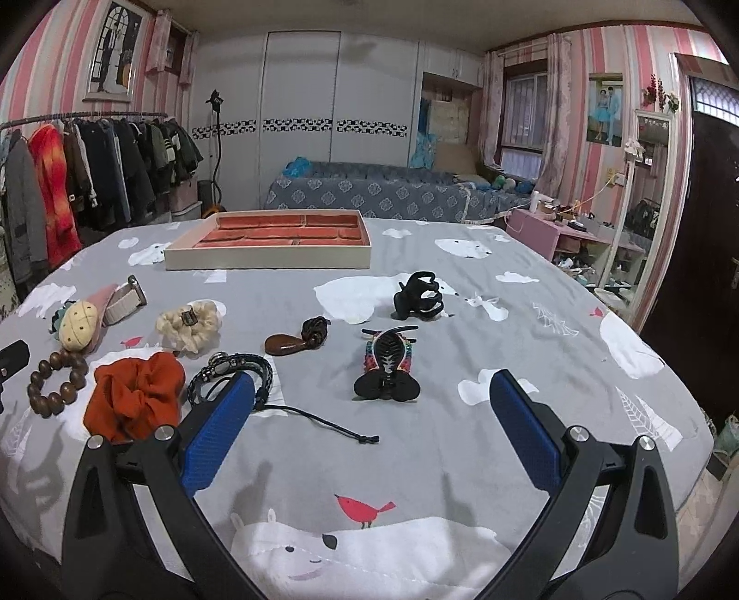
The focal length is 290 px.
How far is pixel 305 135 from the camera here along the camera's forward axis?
3.131 meters

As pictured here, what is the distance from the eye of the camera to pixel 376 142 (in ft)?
10.825

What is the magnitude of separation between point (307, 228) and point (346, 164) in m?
3.046

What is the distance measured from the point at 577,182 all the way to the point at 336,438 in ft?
9.125

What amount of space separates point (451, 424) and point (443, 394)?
28mm

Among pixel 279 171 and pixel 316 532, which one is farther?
pixel 279 171

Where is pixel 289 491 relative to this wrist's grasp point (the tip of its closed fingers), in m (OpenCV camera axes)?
(-0.047, 0.078, 0.002)

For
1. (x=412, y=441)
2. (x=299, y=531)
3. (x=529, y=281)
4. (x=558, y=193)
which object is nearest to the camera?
(x=299, y=531)

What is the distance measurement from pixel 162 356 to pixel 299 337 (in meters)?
0.131

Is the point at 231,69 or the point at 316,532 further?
the point at 231,69

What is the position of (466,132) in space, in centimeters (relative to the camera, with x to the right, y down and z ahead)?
(138.6, -228.4, 341.8)

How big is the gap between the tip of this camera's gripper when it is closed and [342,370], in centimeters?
10.7

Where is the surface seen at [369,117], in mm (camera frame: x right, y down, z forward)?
(10, -2230, 3124)

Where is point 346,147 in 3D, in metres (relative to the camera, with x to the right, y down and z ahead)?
(-0.289, -1.851, 3.289)

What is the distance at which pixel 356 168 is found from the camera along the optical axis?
10.494 ft

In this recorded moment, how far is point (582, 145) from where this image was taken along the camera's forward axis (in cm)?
172.5

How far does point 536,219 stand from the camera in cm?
161.5

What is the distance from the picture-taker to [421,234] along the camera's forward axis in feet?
1.850

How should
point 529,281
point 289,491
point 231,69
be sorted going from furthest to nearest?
point 231,69
point 529,281
point 289,491

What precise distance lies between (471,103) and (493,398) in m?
4.408

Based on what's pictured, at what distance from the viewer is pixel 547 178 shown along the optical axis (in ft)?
6.818

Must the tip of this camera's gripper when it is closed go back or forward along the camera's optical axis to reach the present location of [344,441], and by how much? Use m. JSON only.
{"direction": "forward", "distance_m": 0.039}

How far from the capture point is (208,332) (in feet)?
0.754

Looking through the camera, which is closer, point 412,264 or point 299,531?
point 299,531

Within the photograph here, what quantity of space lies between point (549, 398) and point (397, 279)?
0.246 metres

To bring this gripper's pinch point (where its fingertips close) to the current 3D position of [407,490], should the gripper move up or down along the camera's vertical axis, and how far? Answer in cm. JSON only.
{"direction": "down", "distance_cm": 8.0}

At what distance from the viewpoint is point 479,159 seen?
10.951ft
